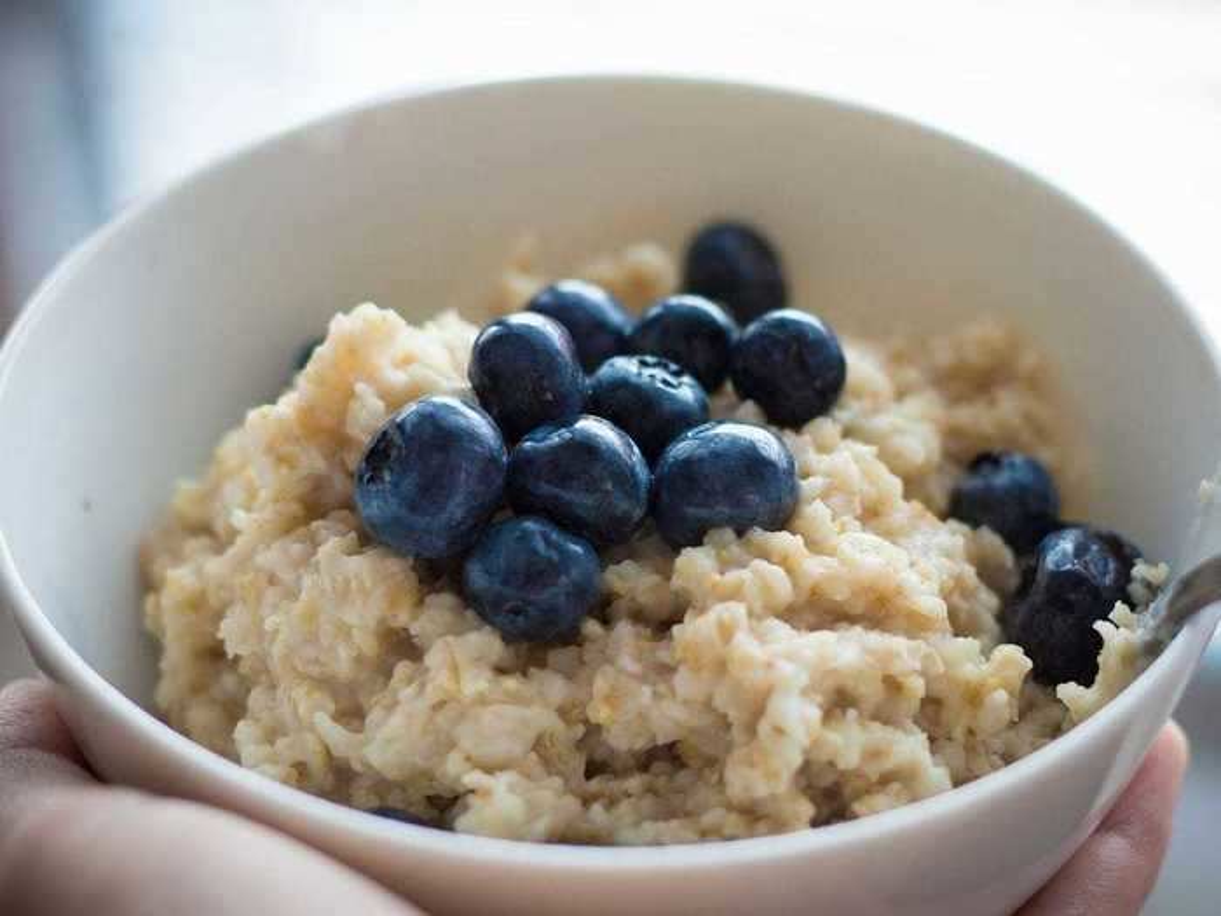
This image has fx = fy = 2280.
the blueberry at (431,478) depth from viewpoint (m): 0.219
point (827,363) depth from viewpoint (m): 0.250
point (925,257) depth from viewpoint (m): 0.288
